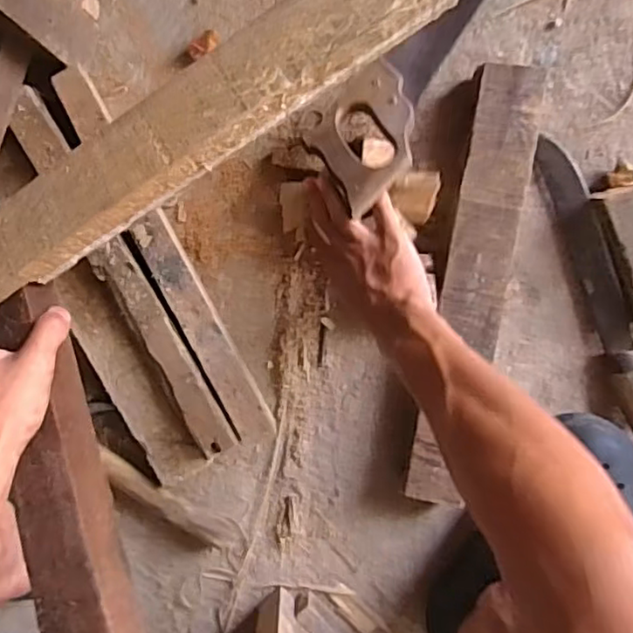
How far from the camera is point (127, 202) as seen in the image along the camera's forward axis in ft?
1.255

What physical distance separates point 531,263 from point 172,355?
0.378 metres

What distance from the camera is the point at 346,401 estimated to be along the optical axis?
2.219 feet

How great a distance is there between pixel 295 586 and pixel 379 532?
104 millimetres

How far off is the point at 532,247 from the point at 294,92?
37.6 cm

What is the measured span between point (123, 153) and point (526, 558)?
0.320 m

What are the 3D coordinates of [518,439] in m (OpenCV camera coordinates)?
(0.105, 0.064, 0.369)

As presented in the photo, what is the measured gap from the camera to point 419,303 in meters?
0.521

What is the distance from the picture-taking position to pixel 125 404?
2.060ft

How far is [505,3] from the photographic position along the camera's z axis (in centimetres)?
64.6

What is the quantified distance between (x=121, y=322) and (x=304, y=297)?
0.193m

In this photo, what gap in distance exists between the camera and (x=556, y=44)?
0.650 metres

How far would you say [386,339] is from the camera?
1.706ft

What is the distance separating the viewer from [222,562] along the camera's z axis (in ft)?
2.226

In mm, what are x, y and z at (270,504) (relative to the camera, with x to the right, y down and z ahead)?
(-56, 195, 682)

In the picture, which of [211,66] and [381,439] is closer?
[211,66]

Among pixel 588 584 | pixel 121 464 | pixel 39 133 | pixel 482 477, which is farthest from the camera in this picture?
pixel 121 464

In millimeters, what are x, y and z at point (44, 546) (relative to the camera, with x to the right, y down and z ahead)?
(-172, 142, 381)

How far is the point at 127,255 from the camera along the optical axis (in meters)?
0.592

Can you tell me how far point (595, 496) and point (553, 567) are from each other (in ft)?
0.138

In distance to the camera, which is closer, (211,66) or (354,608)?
(211,66)

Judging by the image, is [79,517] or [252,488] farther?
[252,488]

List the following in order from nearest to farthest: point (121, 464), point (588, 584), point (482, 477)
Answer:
point (588, 584) → point (482, 477) → point (121, 464)
